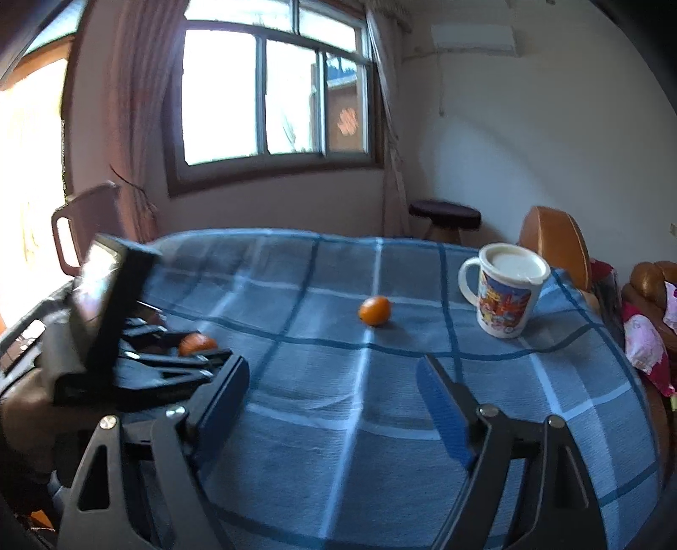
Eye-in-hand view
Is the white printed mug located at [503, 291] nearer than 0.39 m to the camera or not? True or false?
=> true
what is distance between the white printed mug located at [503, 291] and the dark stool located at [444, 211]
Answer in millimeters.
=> approximately 1817 mm
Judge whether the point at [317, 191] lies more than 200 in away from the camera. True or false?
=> false
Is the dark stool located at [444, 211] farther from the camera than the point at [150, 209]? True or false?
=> true
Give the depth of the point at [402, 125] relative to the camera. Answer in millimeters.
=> approximately 2103 mm
